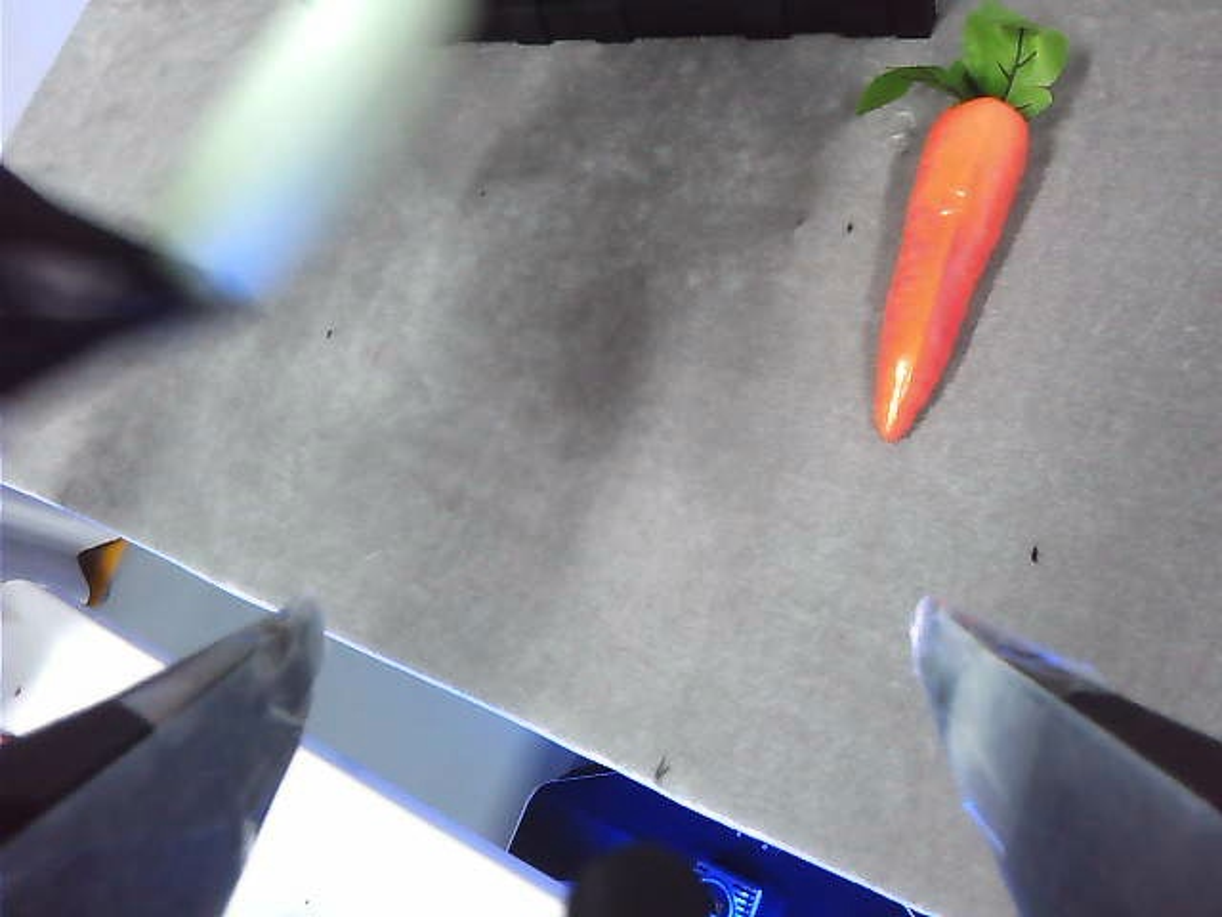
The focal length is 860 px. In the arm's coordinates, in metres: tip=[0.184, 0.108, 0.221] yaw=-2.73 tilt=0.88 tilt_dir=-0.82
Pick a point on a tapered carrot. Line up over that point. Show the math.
Tapered carrot: at (940, 258)
Going straight down, the gripper lands at: (841, 765)
Offset right in the picture: about 0.061 m
Offset up in the picture: about 0.180 m
Picture right, in the arm's axes = (cos(yaw), sin(yaw)) = (cos(-2.73), sin(-2.73)) = (-0.916, -0.400)
Picture up, in the arm's axes = (-sin(yaw), cos(yaw)) = (0.400, -0.916)
Move = offset right * picture right + offset up * picture up = 0.061 * (-0.916, -0.400) + 0.180 * (0.400, -0.916) = (0.016, -0.189) m
New position = tip + move = (0.184, 0.108) + (0.016, -0.189) = (0.200, -0.081) m
Length of the move = sqrt(0.016^2 + (-0.189)^2) = 0.190 m
Lined up before moving (within 0.02 m)? 0.190 >= 0.02, so no
